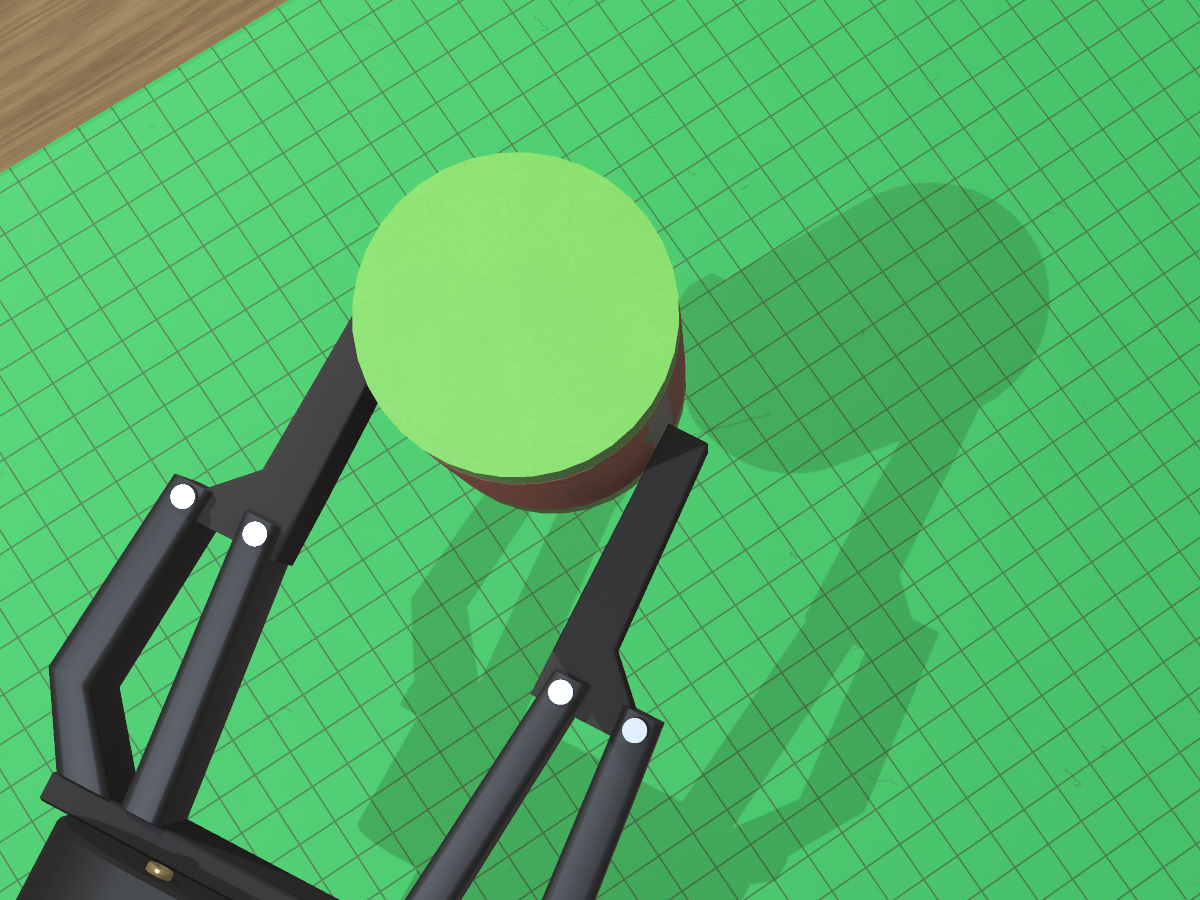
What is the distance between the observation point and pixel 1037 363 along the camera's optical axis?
698 millimetres

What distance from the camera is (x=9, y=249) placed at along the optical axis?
0.696 meters

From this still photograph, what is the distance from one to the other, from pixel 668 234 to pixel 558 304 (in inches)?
11.91

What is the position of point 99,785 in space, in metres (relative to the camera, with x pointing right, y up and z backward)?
(-0.091, -0.061, -0.458)

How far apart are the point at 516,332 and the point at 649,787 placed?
0.286m

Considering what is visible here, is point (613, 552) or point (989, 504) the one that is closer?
point (613, 552)

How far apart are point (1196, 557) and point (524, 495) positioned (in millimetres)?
301

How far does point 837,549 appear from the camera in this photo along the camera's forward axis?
2.246ft

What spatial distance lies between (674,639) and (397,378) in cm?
28.5

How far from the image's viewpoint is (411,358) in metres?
0.405

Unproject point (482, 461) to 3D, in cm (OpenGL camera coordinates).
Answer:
(-1.9, -0.2, -40.3)

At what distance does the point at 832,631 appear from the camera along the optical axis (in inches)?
26.75

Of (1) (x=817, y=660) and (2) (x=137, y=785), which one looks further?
(1) (x=817, y=660)

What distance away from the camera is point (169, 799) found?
1.501 ft

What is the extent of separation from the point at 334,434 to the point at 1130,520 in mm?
298

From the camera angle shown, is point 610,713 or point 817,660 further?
point 817,660

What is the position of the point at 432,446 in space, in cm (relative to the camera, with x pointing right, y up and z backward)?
(-2.7, 0.1, -40.3)

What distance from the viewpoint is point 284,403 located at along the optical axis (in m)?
0.689

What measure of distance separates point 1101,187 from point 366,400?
30.9 centimetres

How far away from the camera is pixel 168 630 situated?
67.3 centimetres

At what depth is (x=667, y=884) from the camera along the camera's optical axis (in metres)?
0.663
